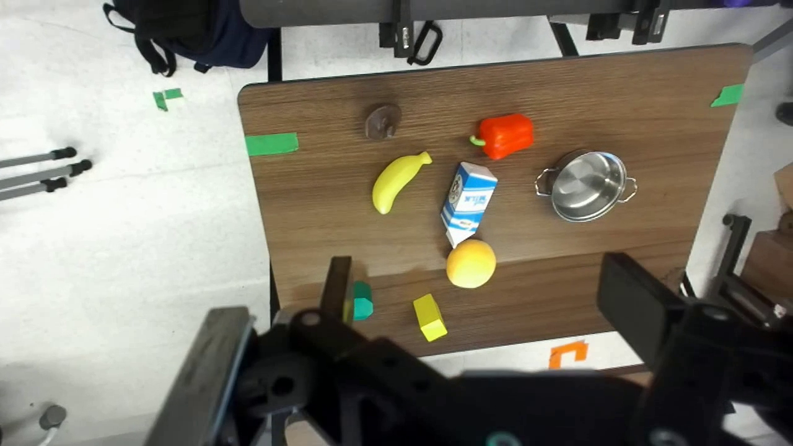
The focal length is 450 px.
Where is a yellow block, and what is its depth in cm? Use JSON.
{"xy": [429, 316], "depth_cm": 67.2}
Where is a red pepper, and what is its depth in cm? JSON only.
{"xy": [506, 135], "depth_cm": 54.5}
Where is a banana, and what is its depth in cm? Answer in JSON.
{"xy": [399, 180], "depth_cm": 57.3}
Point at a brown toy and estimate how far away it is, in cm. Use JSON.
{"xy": [383, 122], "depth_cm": 54.2}
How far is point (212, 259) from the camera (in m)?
1.471
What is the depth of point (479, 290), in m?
0.697
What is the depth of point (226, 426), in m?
0.083
